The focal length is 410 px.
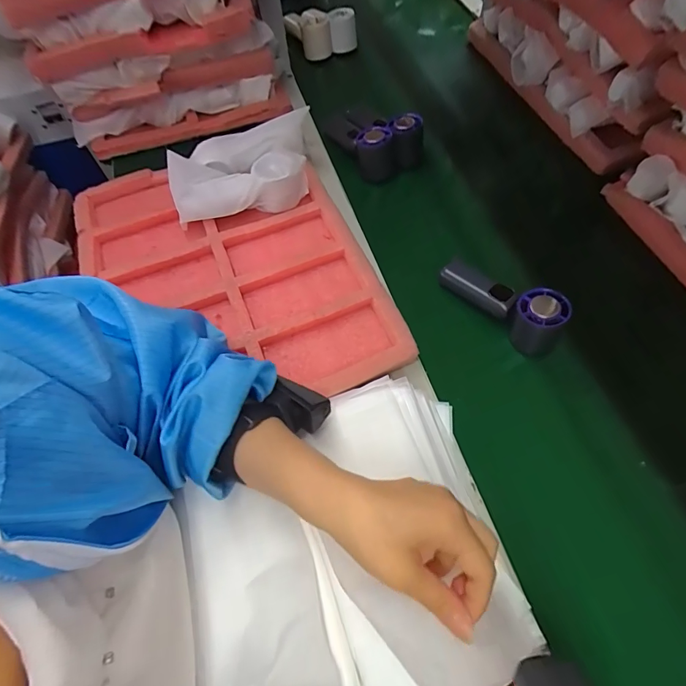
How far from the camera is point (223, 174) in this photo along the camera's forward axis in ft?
1.77

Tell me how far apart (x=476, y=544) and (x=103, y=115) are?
76.2 centimetres

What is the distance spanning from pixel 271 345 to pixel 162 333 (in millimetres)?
141

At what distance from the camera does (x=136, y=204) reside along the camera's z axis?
59.3cm

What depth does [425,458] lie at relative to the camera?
1.296 feet

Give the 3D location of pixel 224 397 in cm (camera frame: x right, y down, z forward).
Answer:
(-9.3, 4.3, 31.8)

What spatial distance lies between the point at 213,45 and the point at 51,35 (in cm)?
20.7

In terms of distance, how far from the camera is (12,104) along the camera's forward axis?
738 mm

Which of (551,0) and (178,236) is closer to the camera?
(178,236)

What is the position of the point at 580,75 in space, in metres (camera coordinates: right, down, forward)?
(0.362, -0.407, 0.617)

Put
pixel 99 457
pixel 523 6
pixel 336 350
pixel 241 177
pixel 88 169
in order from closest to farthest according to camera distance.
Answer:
pixel 99 457 < pixel 336 350 < pixel 241 177 < pixel 523 6 < pixel 88 169

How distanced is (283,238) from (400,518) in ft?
1.33

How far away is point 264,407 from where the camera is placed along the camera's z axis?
345 mm

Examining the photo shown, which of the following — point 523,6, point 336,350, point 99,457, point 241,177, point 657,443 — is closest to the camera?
point 99,457

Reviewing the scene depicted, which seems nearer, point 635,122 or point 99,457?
point 99,457

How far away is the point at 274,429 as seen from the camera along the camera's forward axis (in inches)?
12.94

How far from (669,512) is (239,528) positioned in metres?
0.60

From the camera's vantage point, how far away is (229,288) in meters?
0.49

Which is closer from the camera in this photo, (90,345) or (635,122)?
(90,345)

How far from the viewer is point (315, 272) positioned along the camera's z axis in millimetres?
518

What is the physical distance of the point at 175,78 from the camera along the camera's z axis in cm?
63.2

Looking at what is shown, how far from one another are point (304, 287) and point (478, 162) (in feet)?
2.16

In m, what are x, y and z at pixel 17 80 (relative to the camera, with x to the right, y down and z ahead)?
(-0.583, -0.470, 0.725)
